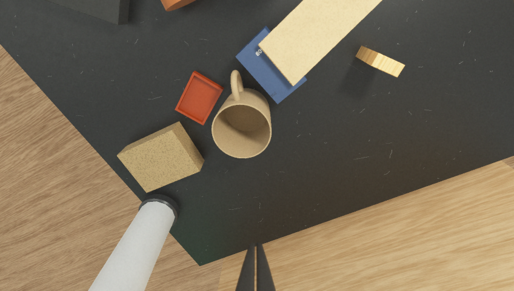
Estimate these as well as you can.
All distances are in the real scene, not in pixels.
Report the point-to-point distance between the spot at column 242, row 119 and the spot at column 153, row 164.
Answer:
Approx. 19.6 centimetres.
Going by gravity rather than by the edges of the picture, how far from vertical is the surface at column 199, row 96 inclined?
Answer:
Approx. 90 deg.
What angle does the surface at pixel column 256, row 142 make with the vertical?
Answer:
Approx. 2 deg.
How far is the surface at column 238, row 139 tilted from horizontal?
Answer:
Approx. 87 deg.
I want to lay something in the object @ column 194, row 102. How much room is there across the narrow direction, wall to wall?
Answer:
Approx. 5.1 centimetres.
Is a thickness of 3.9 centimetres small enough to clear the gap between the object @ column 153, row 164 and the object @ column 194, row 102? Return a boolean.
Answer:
False
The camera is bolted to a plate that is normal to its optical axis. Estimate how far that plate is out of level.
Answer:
Approx. 27 deg.
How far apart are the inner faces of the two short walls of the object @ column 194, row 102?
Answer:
Approx. 7.4 centimetres.
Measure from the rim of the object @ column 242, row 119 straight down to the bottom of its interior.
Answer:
Approx. 9.5 centimetres.
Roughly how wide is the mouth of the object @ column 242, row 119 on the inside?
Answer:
Approx. 9.0 centimetres.
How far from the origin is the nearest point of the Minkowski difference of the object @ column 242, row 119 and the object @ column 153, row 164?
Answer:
Approx. 8.5 centimetres.
